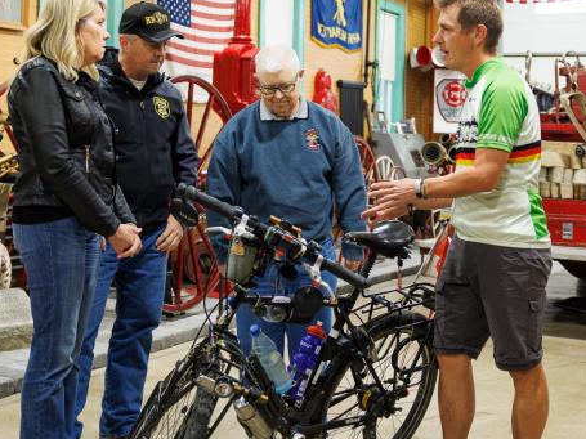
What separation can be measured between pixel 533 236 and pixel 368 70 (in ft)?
39.1

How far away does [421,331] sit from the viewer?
12.8 ft

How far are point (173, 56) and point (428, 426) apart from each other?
6266 mm

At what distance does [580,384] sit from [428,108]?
1177cm

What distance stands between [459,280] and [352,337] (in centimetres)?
43

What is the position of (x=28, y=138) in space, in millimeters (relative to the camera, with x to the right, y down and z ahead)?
(-821, -252, 3151)

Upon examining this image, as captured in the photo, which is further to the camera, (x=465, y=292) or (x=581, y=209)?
(x=581, y=209)

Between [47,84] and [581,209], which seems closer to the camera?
[47,84]

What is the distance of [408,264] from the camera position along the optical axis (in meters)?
10.5

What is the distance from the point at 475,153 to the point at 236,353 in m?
1.04

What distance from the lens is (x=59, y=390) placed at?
3.31 meters

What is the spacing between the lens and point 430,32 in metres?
17.8

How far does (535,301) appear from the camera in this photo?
3489mm

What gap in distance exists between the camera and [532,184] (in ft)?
11.8

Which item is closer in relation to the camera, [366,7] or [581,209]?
[581,209]

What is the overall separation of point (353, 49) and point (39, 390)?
11944mm

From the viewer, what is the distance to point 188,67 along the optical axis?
10.6 metres

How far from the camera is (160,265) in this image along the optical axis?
412 centimetres

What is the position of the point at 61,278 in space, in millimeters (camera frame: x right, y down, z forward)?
(-735, 187, 3241)

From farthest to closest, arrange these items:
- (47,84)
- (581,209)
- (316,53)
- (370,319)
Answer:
1. (316,53)
2. (581,209)
3. (370,319)
4. (47,84)

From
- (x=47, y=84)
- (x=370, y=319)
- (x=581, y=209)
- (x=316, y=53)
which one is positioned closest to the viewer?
(x=47, y=84)

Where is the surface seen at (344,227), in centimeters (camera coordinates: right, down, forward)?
(21, 3, 413)

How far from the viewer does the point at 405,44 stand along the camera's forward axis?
54.4 ft
